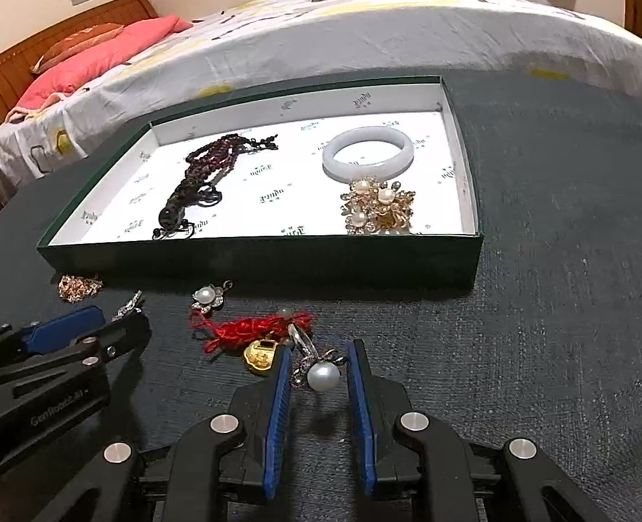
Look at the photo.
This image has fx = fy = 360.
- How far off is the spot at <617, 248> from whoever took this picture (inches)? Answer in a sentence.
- The spot at <617, 248> lies at roughly 6.1 inches from the camera.
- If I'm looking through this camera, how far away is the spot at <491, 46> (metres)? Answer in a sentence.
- The estimated depth of the spot at <491, 46> from the camera is 0.413 metres.
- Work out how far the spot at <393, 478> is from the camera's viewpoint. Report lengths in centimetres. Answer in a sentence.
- The camera sees the spot at <393, 478> at a depth of 6.2 centimetres.
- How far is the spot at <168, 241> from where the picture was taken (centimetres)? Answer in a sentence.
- The camera sees the spot at <168, 241> at a depth of 18.2 centimetres.
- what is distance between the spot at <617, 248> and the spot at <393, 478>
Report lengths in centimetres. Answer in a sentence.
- Measured in 3D, the distance from the spot at <617, 248> to the spot at <393, 478> is 19.1 centimetres.
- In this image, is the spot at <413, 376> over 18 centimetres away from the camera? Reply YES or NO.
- NO
